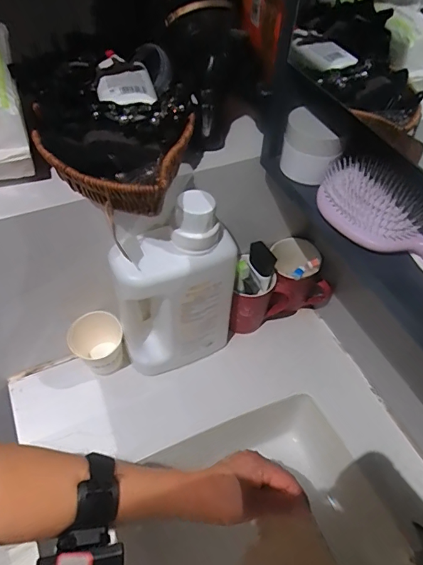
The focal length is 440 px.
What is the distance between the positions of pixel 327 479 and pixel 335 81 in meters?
0.561

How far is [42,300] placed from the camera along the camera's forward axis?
1.985 ft

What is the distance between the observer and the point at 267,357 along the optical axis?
70.0cm

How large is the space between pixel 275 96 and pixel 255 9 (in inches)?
5.71

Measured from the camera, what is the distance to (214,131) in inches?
21.40

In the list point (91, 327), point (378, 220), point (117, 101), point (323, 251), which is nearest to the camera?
point (378, 220)

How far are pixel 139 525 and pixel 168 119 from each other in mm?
550

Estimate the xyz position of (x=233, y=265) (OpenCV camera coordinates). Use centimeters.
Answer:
(2.8, -2.2, 56.0)

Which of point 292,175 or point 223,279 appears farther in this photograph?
point 223,279

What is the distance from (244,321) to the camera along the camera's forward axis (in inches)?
27.76

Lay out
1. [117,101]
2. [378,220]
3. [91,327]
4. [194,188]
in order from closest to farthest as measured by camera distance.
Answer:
[378,220] < [117,101] < [194,188] < [91,327]

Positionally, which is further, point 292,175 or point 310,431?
point 310,431

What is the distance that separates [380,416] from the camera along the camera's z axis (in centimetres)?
65.1

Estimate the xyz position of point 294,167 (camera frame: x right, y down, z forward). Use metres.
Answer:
(0.090, -0.125, 0.474)

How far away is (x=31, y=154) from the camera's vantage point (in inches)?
18.47

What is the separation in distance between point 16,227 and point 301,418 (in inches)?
18.93

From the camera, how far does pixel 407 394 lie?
2.275 ft

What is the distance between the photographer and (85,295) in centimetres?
63.4

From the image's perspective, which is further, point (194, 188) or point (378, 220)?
point (194, 188)

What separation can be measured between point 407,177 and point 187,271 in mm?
257

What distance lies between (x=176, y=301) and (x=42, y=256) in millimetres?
176

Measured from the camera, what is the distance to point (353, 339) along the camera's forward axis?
0.746 m

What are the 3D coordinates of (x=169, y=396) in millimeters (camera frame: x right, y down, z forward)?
(-63, 171, 656)
